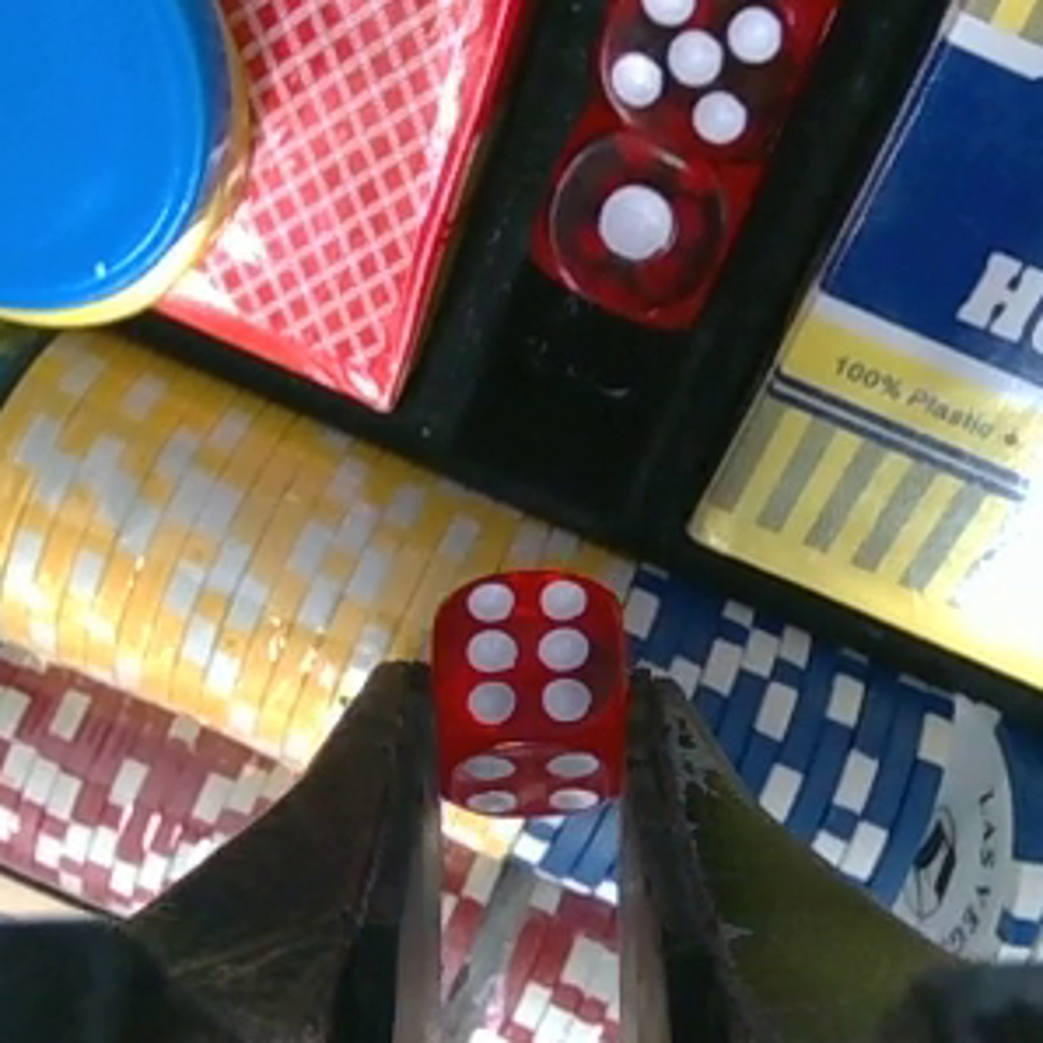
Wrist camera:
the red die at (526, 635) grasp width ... 1.8 cm
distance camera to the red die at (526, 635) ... 14.1 cm
